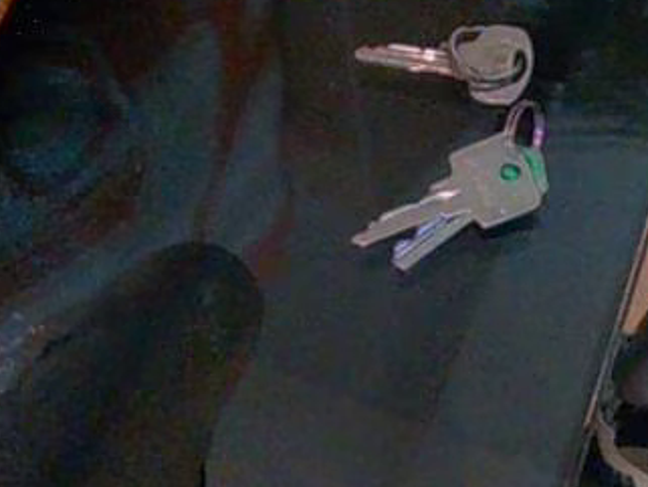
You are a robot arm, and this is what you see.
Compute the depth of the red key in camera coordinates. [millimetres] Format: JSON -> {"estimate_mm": null}
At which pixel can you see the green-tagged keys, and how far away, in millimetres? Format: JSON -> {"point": [461, 195], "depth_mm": 231}
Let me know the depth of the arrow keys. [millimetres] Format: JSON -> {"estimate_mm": null}
